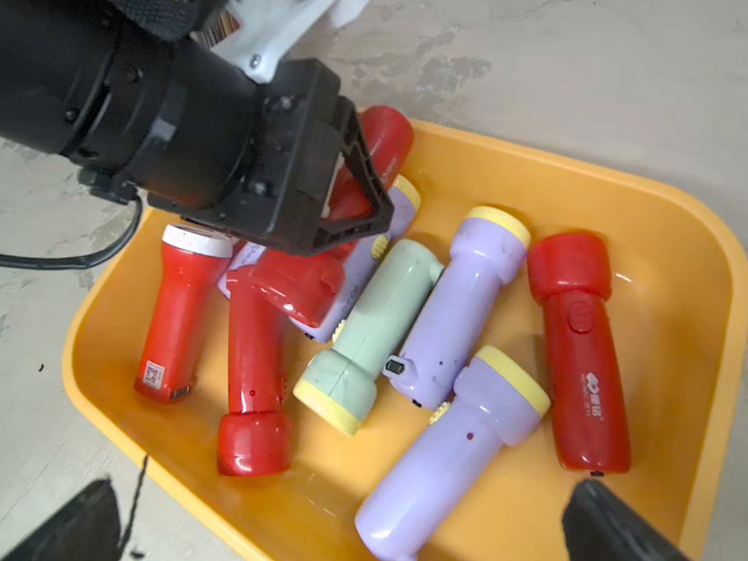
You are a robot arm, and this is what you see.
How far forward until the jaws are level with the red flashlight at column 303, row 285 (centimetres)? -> That'd be 17.1 cm.
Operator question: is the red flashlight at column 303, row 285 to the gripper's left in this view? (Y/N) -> Y.
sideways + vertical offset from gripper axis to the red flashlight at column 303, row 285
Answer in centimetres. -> The gripper should go 2.6 cm to the left and 5.0 cm down.
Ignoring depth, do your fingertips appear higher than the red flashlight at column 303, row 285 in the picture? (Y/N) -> N.
